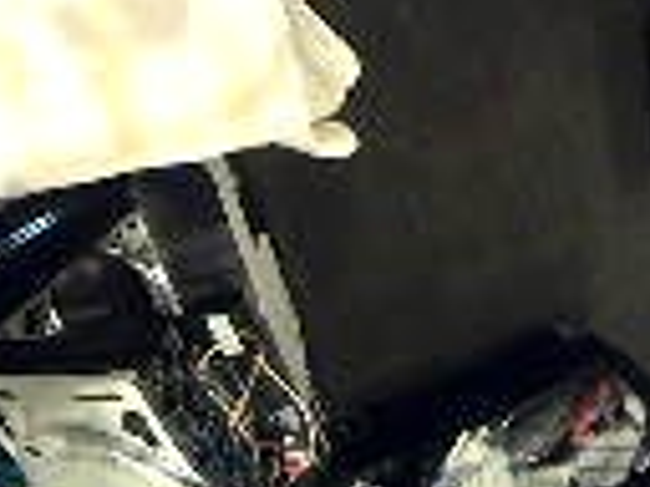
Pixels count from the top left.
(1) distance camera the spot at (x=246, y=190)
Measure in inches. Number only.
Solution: 32.7
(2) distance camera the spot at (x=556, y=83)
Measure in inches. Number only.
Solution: 30.6
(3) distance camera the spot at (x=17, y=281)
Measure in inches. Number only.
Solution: 10.9
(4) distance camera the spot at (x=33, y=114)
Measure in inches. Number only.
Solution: 6.9
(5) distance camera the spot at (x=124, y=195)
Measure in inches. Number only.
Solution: 19.1
